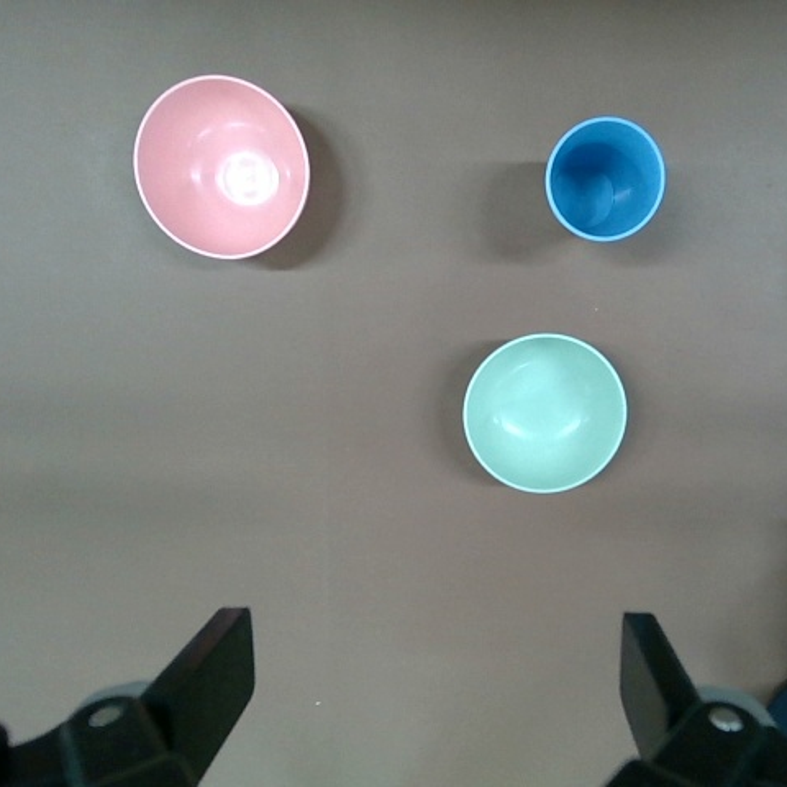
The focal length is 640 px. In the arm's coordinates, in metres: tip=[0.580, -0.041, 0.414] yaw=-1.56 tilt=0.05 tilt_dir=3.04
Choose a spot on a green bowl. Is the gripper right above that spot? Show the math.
Green bowl: at (546, 410)
Going straight down, the gripper lands at: (469, 392)
Offset right in the picture ≈ 0.069 m
Offset up in the picture ≈ -0.022 m
Picture right, in the arm's axes = (cos(yaw), sin(yaw)) = (cos(-1.56), sin(-1.56)) = (0.011, -1.000)
Picture up, in the arm's axes = (-sin(yaw), cos(yaw)) = (1.000, 0.011)
Move = offset right × picture right + offset up × picture up = 0.069 × (0.011, -1.000) + (-0.022) × (1.000, 0.011) = (-0.021, -0.069) m
Goal = tip + move = (0.580, -0.041) + (-0.021, -0.069) = (0.559, -0.110) m
Length of the move = √((-0.021)² + (-0.069)²) = 0.072 m
Lined up (within 0.02 m)? 0.072 ≥ 0.02, so no
